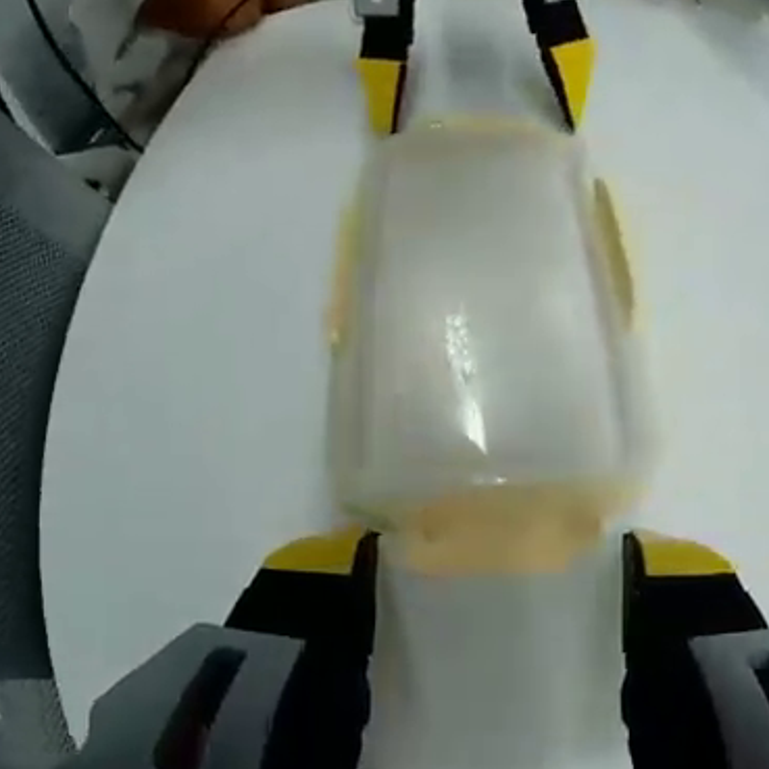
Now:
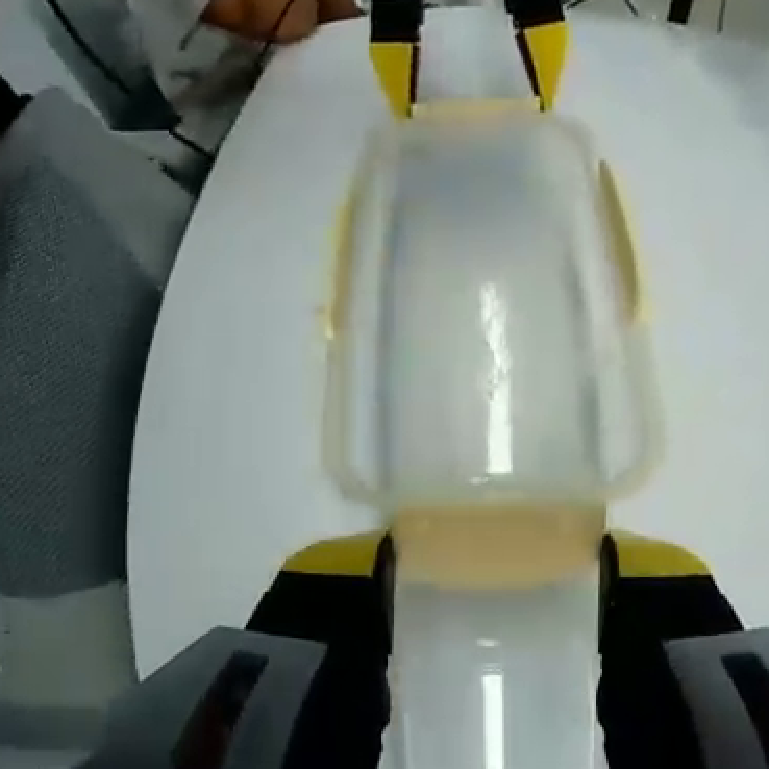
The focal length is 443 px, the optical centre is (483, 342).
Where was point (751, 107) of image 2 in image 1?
[751, 75]
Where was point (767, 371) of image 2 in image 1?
out of view
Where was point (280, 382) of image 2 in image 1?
[198, 432]
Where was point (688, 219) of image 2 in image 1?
[715, 190]
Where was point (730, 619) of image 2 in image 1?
on the gripper
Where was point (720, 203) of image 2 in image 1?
[744, 171]
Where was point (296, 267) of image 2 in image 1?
[220, 277]
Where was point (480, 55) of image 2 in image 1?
[444, 28]
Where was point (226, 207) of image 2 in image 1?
[146, 213]
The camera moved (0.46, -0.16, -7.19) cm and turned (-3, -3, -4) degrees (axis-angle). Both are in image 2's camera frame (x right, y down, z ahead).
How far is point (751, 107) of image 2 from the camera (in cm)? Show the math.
In image 1: (751, 75)
Lens distortion: too large to triangulate
Depth by eye ≈ 33.5 cm
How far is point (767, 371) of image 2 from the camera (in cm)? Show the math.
In image 1: out of view, so can't triangulate
Depth by eye ≈ 22.7 cm
